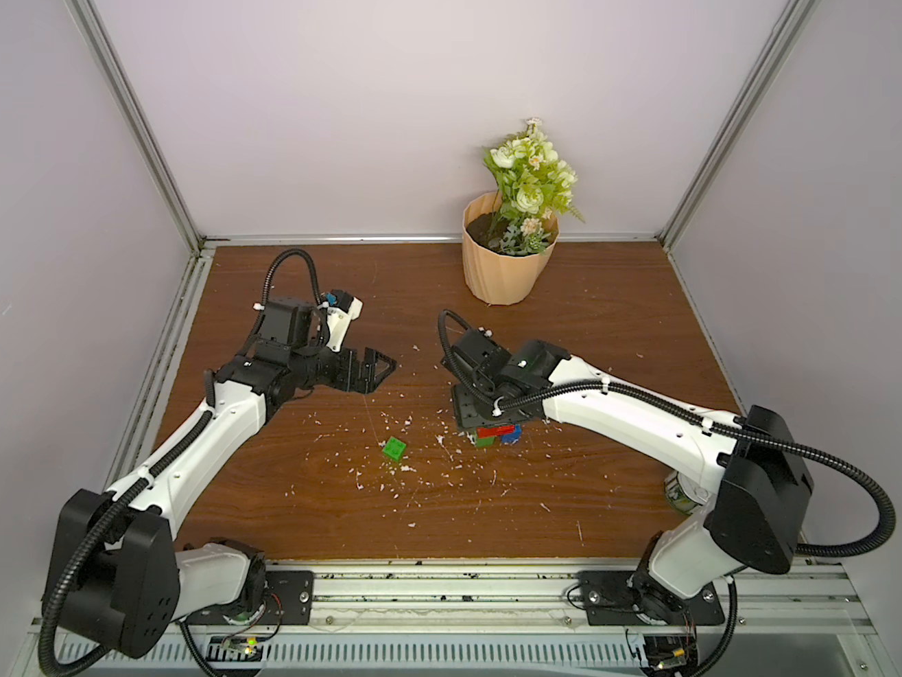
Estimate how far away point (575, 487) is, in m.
0.863
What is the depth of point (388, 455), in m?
0.880
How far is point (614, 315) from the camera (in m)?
1.084
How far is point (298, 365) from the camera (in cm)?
69.2
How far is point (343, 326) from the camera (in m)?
0.757
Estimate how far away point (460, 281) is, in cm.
114.5
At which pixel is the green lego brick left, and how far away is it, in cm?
(394, 448), 88.4 cm
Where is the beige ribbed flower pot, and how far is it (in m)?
(496, 279), 1.009 m
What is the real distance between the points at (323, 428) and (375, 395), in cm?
11.6
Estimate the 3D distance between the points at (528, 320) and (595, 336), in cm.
14.1
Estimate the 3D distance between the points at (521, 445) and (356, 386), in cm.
36.7
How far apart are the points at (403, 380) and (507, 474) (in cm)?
25.8
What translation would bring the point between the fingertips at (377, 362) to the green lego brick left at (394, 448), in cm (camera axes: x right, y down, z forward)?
2.8, 16.3, 5.8
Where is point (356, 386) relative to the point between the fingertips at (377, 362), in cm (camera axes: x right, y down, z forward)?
-2.7, 2.2, -9.4
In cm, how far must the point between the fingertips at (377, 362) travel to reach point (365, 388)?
10.4
